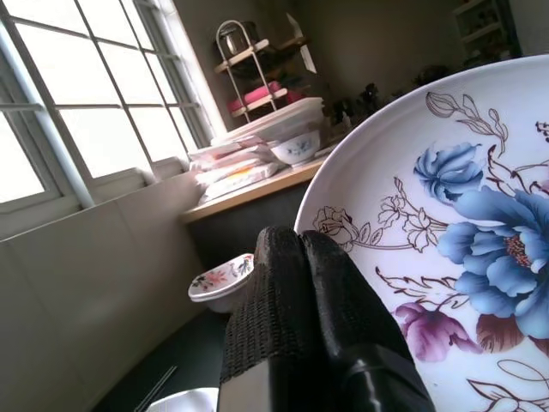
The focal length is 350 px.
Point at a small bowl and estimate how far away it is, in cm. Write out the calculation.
Pixel: (296, 150)
Endpoints: (278, 158), (320, 141)
Span in the image = sqrt((320 - 278)^2 + (158 - 141)^2) = 45 px
Actual span ≈ 9.9 cm
Depth = focal length * actual span / span in the image = 350 * 9.9 / 45 = 77.0 cm
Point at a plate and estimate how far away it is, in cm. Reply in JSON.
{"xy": [431, 195], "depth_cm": 14.6}
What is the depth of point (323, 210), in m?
0.135
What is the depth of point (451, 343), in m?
0.138
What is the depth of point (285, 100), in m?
1.160
